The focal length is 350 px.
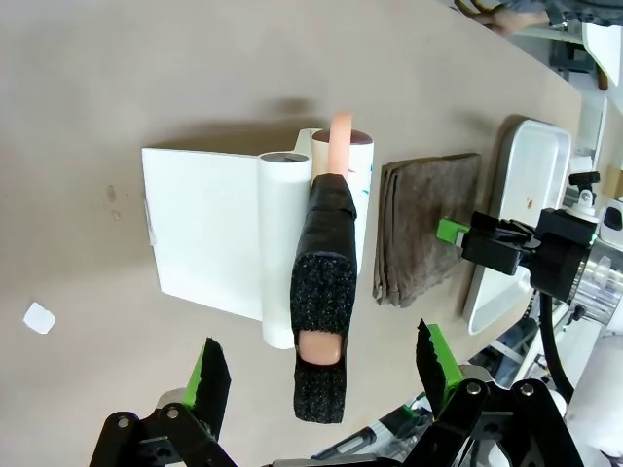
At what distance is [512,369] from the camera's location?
2.17 meters

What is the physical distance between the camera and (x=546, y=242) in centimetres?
28.5

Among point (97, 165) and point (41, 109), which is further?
point (97, 165)

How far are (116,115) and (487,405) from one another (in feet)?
0.76

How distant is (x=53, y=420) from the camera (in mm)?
215

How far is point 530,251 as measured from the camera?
0.29 meters

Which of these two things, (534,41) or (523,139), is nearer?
(523,139)

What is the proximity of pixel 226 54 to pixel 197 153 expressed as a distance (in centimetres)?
7.6

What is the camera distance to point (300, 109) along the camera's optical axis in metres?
0.25

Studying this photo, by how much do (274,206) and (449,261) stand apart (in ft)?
1.10

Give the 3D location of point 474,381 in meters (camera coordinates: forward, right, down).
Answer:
(0.096, 0.048, 0.040)

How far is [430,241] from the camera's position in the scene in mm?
396

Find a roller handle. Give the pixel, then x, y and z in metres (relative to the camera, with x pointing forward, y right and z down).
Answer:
(326, 234), at (0.114, 0.003, -0.006)

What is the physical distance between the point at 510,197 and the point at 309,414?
521 millimetres

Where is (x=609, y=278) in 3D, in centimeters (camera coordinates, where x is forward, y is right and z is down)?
(23.2, 25.5, 2.3)

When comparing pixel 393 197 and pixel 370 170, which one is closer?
pixel 370 170

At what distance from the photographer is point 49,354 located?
199mm

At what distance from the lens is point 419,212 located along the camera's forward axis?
1.195 ft
